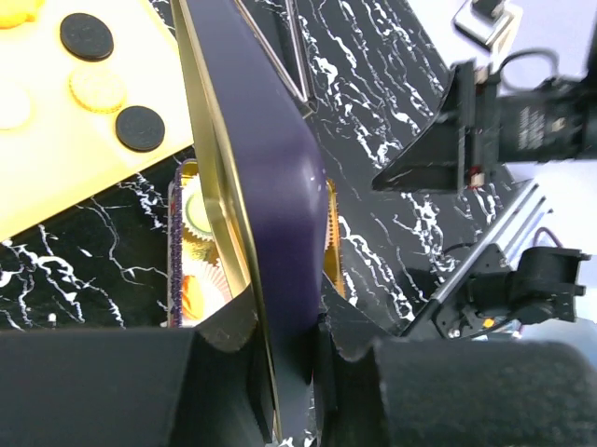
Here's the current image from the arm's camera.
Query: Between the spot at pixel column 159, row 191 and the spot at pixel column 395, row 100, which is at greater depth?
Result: The spot at pixel column 395, row 100.
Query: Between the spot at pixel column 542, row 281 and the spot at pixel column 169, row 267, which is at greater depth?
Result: The spot at pixel column 542, row 281.
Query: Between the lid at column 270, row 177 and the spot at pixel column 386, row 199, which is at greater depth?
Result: The spot at pixel column 386, row 199.
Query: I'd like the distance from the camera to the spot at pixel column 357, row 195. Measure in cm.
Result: Around 48.9 cm.
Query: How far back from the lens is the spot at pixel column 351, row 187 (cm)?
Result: Around 48.6 cm.
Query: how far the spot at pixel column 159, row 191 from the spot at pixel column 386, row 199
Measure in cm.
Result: Around 30.1 cm.
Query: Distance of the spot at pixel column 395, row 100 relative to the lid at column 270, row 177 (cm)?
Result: Around 56.2 cm.
